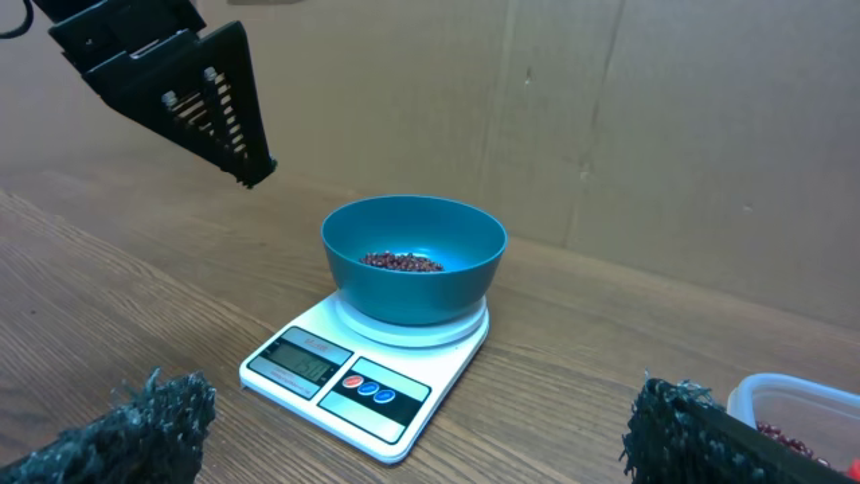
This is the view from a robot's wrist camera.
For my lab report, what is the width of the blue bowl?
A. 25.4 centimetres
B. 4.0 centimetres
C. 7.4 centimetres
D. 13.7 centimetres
D

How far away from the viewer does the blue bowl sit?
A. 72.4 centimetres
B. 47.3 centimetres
B

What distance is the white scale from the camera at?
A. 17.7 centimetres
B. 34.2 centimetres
B

